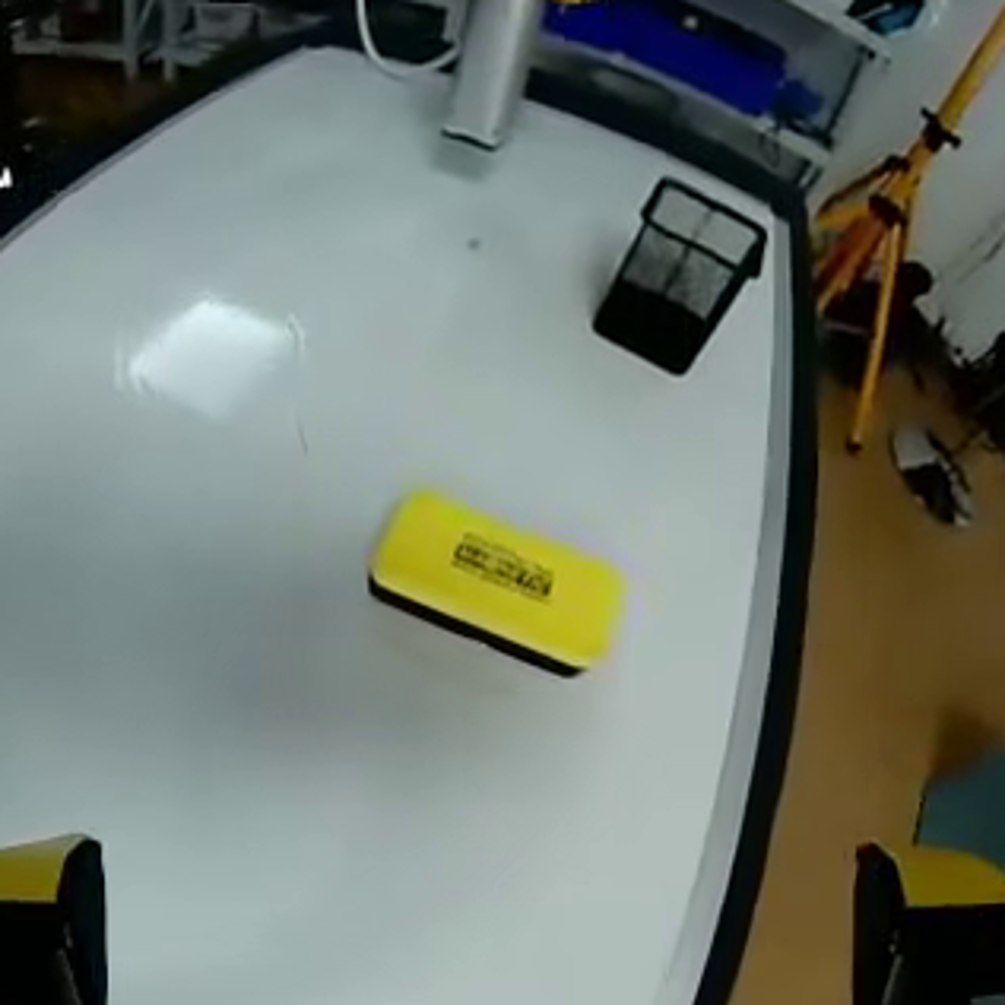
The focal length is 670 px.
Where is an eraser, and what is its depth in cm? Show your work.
Pixel: (496, 584)
Endpoints: (380, 532), (614, 631)
Apparent size = √((614 − 380)² + (631 − 532)²) = 254 px
Real size ≈ 11.3 cm
Depth = focal length × real size / apparent size = 670 × 11.3 / 254 = 29.8 cm
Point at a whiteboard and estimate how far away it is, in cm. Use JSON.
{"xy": [245, 359], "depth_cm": 35.4}
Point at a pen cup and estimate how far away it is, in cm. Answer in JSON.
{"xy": [683, 271], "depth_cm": 36.4}
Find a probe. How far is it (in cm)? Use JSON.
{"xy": [492, 55], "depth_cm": 36.6}
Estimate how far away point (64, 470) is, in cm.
29.7
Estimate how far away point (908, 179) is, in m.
1.274
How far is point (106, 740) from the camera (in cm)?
24.5
